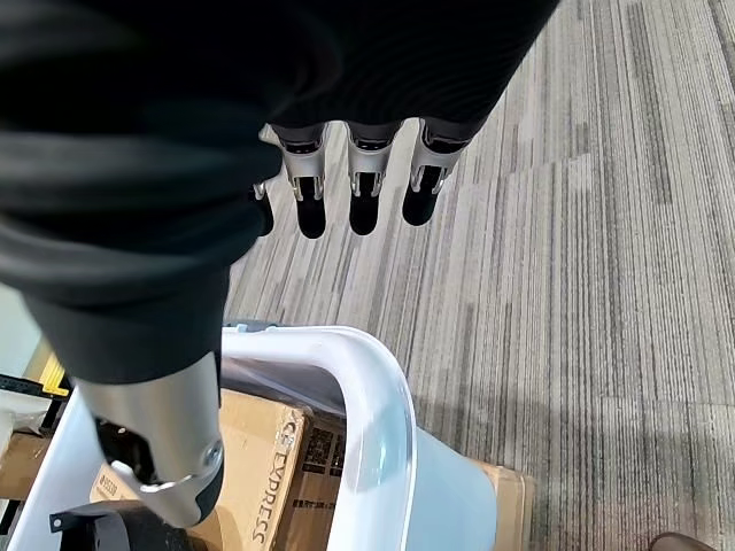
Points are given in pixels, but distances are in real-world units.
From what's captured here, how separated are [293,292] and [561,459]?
0.66 m

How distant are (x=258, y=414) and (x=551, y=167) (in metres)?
0.66

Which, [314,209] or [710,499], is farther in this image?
[710,499]

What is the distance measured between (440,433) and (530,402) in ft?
0.47

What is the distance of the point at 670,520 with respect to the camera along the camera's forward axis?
390 mm

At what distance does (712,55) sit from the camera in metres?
0.55

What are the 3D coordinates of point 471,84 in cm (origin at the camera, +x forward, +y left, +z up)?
(7.5, -2.5, 4.3)

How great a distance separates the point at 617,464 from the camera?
1.431 feet

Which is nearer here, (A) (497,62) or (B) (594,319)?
(A) (497,62)

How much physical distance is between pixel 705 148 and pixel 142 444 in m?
0.74

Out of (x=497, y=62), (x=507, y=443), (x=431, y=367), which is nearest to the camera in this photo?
(x=497, y=62)

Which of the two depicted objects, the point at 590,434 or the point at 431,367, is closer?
the point at 590,434

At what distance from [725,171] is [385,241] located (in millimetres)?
543

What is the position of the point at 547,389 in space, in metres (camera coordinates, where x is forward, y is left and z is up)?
(0.510, -0.276, -0.135)

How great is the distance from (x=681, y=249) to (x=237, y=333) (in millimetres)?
578

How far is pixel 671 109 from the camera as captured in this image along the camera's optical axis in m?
0.56

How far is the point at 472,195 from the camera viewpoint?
725 millimetres

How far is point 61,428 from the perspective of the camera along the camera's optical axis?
1.138ft

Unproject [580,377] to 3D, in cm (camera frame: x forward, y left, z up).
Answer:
(49.4, -31.2, -11.4)

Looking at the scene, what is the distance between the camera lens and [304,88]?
0.200ft

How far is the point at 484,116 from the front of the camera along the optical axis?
90mm

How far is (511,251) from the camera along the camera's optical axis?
24.71 inches

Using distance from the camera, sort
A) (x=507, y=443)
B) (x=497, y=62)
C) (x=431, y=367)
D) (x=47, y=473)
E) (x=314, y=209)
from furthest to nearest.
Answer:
(x=431, y=367), (x=507, y=443), (x=47, y=473), (x=314, y=209), (x=497, y=62)
